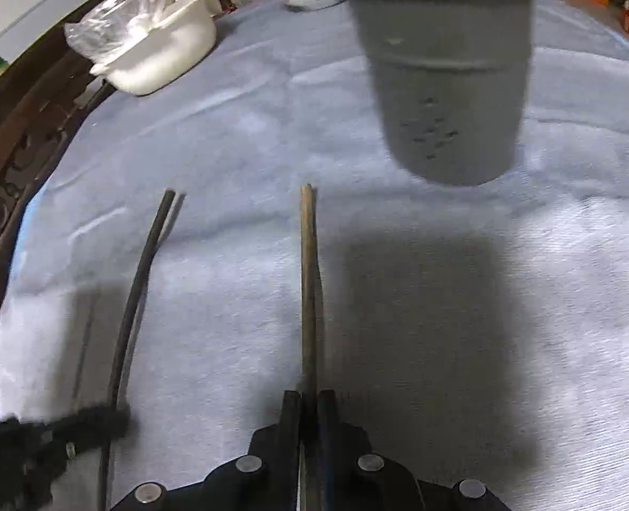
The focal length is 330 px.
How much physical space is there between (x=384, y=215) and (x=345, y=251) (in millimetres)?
26

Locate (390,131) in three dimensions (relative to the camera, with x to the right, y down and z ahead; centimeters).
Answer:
(4.0, -6.7, 16.3)

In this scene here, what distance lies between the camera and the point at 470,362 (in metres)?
0.11

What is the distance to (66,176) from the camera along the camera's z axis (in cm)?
33.8

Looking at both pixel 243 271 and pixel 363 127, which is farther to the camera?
pixel 363 127

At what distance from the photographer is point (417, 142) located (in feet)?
0.49

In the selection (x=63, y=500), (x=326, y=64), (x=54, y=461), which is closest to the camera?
(x=54, y=461)

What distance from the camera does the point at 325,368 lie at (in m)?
0.13

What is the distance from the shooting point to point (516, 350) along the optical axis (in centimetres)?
10.6

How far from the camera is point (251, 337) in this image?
0.14 m

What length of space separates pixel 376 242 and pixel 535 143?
116 millimetres

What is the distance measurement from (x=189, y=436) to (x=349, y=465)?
0.302 ft

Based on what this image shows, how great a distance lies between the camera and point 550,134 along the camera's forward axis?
15.0cm

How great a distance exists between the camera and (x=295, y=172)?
0.18m

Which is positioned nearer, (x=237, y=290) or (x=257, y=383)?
(x=257, y=383)

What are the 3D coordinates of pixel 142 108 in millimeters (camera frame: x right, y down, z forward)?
(-207, -193, 339)

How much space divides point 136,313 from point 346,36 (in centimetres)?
30.0

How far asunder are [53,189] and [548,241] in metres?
0.52

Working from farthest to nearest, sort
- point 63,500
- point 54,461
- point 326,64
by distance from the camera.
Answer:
1. point 326,64
2. point 63,500
3. point 54,461

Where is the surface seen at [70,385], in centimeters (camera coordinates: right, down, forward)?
(-16.9, 8.2, 16.7)

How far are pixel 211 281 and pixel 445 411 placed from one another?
12.7cm

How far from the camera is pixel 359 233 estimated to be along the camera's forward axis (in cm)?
15.1

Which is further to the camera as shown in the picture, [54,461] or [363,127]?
[363,127]
